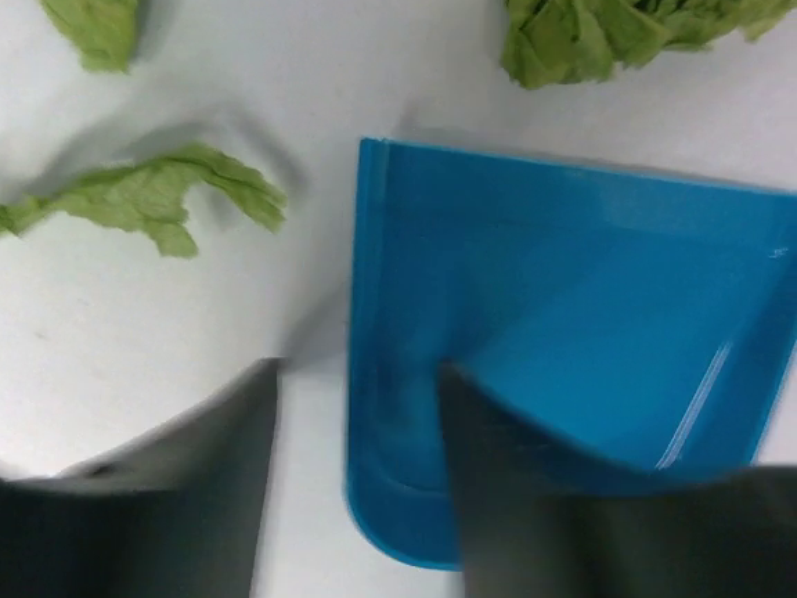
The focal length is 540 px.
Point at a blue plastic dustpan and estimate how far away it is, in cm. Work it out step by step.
Position in the image: (617, 305)
Edge pixels: (351, 350), (781, 376)
Size in the image = sqrt((781 - 351)^2 + (376 - 350)^2) = 431 px
Physical size ≈ 12.1 cm
Distance from the camera = focal length * physical size / size in the image = 540 * 12.1 / 431 = 15.2 cm
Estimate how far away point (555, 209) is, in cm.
13.2
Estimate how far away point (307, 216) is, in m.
0.134
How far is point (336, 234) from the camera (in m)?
0.136
